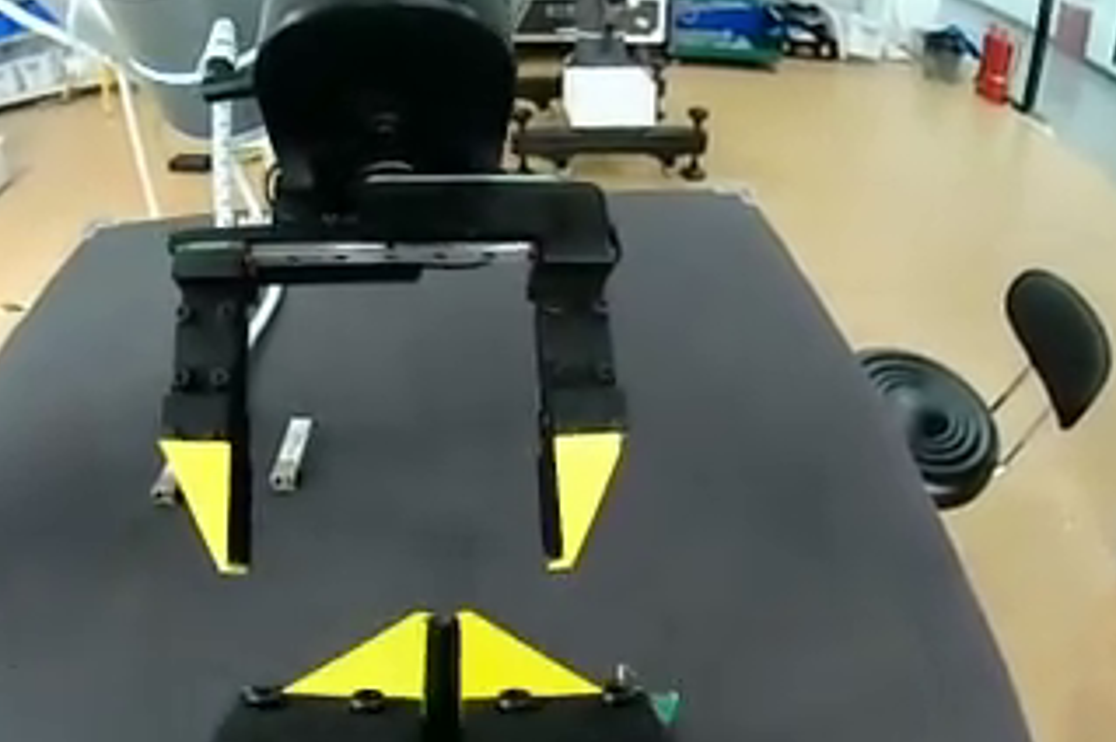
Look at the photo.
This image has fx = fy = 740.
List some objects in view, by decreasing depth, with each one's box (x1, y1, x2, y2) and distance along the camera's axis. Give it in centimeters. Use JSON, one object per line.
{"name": "red fire extinguisher", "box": [976, 24, 1015, 105], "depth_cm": 303.5}
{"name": "black swivel stool", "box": [861, 270, 1113, 511], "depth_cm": 94.8}

